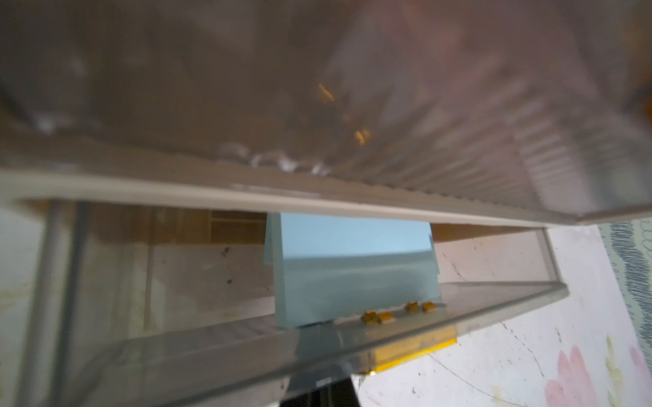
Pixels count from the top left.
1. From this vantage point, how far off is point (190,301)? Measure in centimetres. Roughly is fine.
About 11cm.
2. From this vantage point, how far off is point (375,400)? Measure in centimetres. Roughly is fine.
About 14cm.
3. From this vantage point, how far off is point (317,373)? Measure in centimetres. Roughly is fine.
About 6cm.
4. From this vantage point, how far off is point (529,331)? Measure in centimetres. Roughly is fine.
About 24cm.
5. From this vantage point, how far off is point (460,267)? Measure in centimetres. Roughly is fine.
About 21cm.
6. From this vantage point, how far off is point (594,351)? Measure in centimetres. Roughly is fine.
About 30cm.
